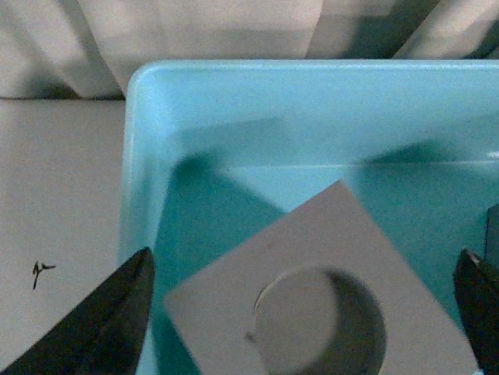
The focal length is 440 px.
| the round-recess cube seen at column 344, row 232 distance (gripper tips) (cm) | 8.6 |
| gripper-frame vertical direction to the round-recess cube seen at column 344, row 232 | down |
